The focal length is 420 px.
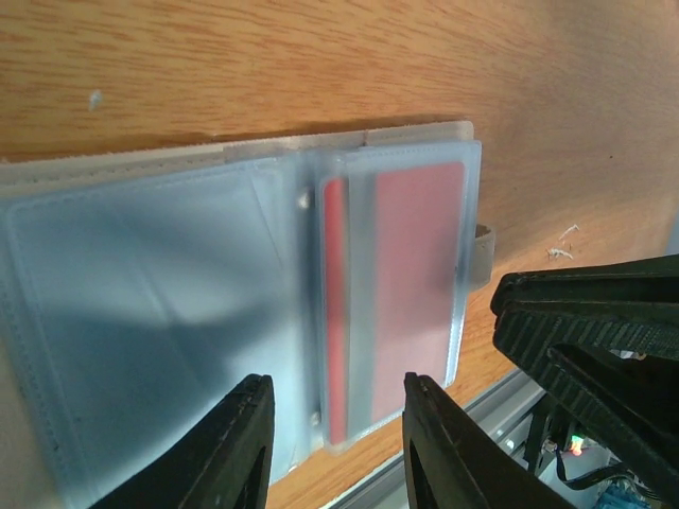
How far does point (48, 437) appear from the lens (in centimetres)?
8.2

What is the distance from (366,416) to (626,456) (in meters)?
0.074

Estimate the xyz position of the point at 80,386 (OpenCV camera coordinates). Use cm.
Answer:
(-5.1, 2.7, 8.3)

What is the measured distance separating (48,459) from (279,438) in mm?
60

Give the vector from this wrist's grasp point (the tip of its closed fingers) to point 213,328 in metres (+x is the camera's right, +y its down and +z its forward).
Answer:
(-0.030, -0.016, 0.004)

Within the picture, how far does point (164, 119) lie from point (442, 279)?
0.330 feet

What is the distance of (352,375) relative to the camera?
0.424 feet

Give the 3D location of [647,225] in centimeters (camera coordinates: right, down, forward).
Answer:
(31.1, -2.6, 41.1)

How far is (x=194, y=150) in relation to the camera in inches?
3.47

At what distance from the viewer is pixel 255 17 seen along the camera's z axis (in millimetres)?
90

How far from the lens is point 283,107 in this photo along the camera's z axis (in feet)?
0.331

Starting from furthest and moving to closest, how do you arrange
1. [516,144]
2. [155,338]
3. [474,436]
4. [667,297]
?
[516,144]
[667,297]
[155,338]
[474,436]

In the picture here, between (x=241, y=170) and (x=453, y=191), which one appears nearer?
(x=241, y=170)

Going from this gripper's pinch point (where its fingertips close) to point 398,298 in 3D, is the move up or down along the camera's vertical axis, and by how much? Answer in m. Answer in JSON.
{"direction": "up", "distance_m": 0.019}

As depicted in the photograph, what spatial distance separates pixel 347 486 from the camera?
16.5 cm

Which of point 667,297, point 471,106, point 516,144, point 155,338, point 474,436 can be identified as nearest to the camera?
point 474,436

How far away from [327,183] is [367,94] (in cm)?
3.3

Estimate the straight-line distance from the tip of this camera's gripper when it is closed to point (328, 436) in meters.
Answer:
0.048

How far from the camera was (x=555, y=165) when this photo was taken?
0.219 meters

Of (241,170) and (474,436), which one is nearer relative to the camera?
(474,436)

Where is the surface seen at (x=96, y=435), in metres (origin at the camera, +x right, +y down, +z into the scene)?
(-0.051, 0.039, 0.088)

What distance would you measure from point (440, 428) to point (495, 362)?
0.187 meters

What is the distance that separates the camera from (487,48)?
15.1cm

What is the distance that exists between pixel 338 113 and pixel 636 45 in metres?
0.249

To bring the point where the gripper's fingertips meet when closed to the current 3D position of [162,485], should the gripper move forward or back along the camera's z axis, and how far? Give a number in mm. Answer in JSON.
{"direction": "back", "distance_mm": 42}

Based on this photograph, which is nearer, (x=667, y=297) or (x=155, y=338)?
(x=155, y=338)

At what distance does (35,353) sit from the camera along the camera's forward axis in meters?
0.076
